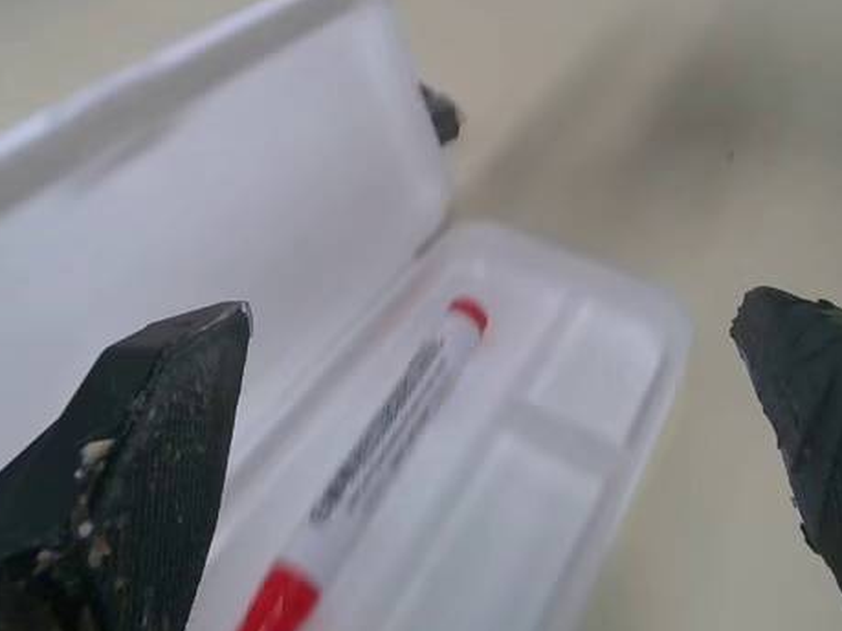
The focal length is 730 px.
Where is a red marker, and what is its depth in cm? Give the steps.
Pixel: (320, 547)
Edges: (324, 491), (367, 519)
Span in pixels = sqrt((367 - 324)**2 + (519 - 491)**2) = 51 px
Actual span ~ 1.3 cm
Depth = focal length * actual span / span in pixels = 730 * 1.3 / 51 = 18.6 cm
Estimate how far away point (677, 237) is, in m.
0.270
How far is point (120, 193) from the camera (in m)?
0.156
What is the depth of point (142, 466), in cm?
6.6
